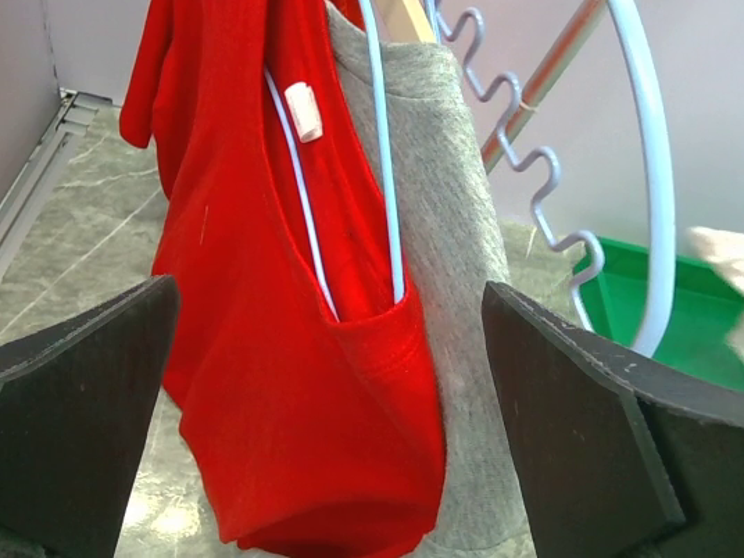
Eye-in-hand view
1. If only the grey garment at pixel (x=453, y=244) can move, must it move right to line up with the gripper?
No
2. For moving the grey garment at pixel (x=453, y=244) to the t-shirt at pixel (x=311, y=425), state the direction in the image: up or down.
Down
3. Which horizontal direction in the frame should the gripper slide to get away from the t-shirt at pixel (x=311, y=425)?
Right
